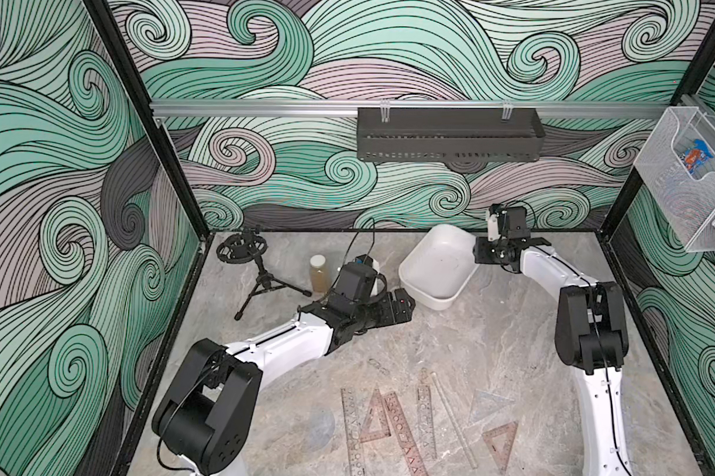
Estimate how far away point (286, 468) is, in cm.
82.4
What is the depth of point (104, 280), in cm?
84.7
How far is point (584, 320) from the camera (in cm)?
65.6
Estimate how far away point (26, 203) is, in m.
0.662
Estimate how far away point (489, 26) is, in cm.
85.3
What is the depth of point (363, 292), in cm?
73.7
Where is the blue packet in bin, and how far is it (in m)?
(700, 151), 0.850 m
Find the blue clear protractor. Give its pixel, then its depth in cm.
(321, 423), 88.3 cm
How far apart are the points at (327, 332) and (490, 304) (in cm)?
56.1
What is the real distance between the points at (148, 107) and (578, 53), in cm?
94.7
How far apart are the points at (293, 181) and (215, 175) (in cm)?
20.9
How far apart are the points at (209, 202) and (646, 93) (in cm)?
114.1
